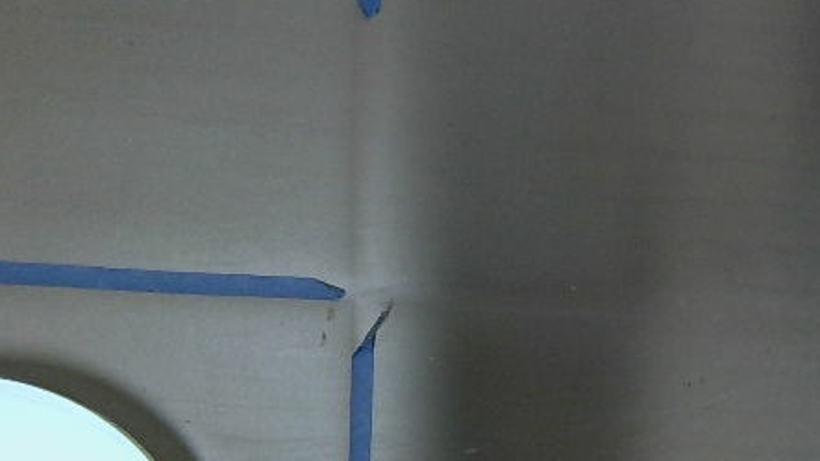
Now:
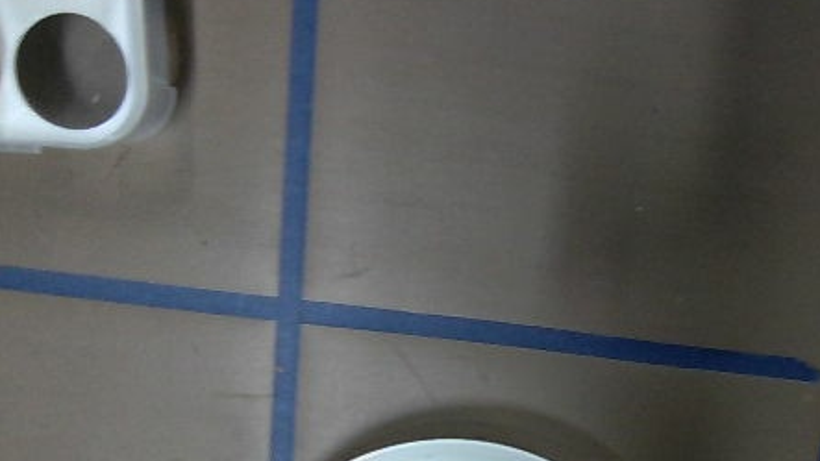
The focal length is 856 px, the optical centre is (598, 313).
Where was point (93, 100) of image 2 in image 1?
out of view
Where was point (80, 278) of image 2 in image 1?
out of view
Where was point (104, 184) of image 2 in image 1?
out of view
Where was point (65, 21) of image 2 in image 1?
out of view
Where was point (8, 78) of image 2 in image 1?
out of view
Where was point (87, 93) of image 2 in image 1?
out of view
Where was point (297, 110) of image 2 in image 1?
out of view
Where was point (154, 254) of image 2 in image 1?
out of view
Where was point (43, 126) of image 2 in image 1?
out of view
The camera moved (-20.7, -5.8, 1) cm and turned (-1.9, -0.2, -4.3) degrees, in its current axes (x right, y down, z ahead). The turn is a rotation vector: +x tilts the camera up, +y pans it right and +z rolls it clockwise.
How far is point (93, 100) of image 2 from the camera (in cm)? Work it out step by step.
Same point in image 1: out of view, so can't triangulate
Depth by eye ≈ 32.9 cm
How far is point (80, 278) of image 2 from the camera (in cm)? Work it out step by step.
Same point in image 1: out of view, so can't triangulate
Depth by eye ≈ 34.8 cm
